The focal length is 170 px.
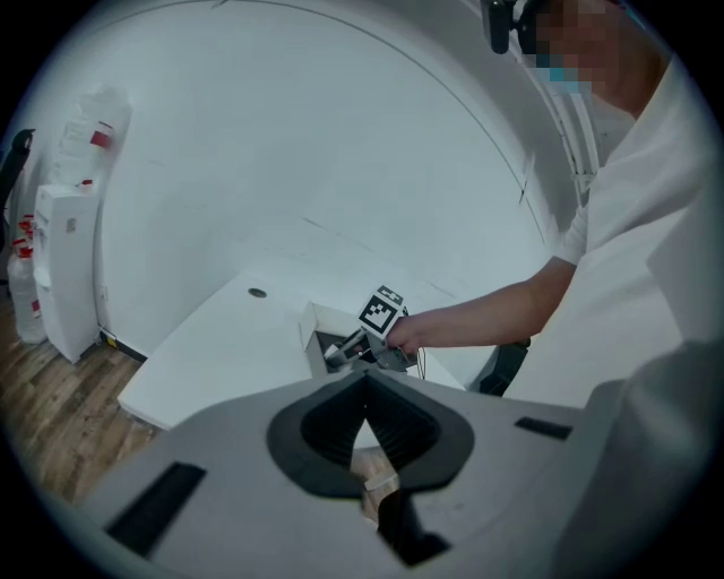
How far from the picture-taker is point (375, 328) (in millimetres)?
293

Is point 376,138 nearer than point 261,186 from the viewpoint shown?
No

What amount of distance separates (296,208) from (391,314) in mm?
551

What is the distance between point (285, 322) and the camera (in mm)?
467

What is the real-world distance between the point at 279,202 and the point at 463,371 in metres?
1.84

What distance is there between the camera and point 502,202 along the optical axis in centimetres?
89.9

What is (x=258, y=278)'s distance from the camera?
2.060ft

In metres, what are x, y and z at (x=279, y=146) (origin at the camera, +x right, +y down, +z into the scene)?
(-0.312, -0.532, 0.496)

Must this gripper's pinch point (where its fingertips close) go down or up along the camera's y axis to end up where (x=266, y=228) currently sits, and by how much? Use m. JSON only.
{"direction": "up", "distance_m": 0.276}

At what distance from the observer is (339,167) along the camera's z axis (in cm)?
58.8

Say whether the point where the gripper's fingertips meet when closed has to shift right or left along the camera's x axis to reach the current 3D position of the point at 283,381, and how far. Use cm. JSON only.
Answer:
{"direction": "left", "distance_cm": 15.9}

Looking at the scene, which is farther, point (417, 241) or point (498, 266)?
point (498, 266)

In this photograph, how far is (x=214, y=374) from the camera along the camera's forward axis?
0.21 metres

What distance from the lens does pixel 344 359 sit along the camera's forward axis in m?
0.33

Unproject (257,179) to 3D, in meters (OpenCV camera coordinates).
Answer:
(-0.392, -0.403, 0.512)

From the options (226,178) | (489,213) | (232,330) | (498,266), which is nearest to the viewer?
(232,330)

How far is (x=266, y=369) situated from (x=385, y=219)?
678 mm

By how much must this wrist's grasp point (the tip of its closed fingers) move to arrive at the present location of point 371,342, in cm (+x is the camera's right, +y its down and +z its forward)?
(0.7, 4.4, 18.5)

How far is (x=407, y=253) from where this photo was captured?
0.79 meters

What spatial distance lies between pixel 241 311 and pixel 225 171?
1.758 feet

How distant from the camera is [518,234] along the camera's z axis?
1044mm

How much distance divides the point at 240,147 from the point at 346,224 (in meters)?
0.52

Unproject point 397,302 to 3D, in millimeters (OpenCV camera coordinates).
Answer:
(62, 27, 302)

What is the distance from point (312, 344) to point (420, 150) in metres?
0.90

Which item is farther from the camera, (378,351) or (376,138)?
(376,138)

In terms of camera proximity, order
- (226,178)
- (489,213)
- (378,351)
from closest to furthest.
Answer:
(378,351) < (226,178) < (489,213)

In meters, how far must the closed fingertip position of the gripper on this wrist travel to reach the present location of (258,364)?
0.29
